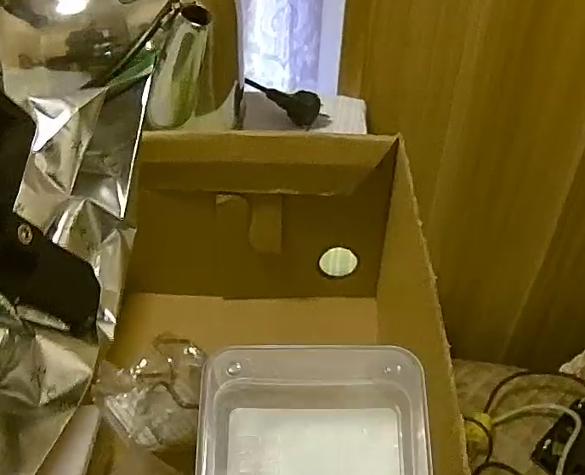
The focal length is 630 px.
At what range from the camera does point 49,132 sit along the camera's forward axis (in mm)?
186

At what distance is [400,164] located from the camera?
359mm

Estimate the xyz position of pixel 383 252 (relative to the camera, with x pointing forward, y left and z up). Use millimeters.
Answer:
(417, -59, -10)

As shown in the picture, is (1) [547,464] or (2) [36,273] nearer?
(2) [36,273]

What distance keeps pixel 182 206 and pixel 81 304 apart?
0.225 m

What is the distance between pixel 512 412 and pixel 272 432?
0.696m

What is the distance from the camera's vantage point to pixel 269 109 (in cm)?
64.6

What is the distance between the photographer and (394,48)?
2.153 feet

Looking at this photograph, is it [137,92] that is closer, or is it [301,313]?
[137,92]

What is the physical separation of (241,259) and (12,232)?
0.279 meters

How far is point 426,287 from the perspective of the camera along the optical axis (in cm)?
27.5

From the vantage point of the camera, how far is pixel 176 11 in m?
0.380

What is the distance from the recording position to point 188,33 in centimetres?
38.3

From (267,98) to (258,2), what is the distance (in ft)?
2.962

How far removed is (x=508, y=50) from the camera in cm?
64.6

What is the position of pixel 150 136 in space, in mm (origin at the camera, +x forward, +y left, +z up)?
(365, 82, 61)

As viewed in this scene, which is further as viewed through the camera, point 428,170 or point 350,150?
point 428,170

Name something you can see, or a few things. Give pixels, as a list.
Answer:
- crumpled clear wrapper [149,392]
- box [404,239]
